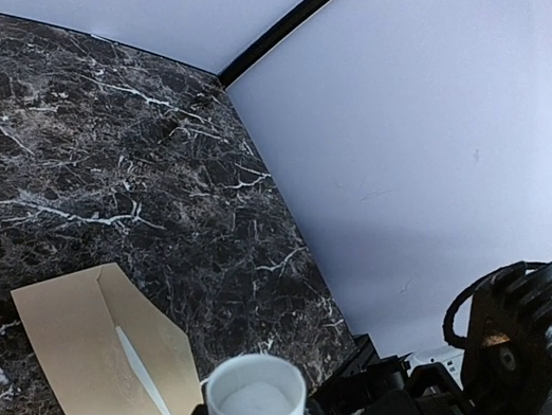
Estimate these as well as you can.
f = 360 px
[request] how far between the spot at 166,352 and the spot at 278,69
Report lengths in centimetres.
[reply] They're about 72.5 centimetres apart.
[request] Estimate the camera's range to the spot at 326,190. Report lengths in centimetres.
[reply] It's roughly 81.2 centimetres from the lens.
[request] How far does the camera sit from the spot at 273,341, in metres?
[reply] About 0.513 metres.
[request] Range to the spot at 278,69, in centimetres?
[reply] The depth is 86.4 centimetres.
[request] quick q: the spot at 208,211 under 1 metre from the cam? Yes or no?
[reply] yes
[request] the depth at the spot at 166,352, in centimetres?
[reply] About 35.1 centimetres from the camera.
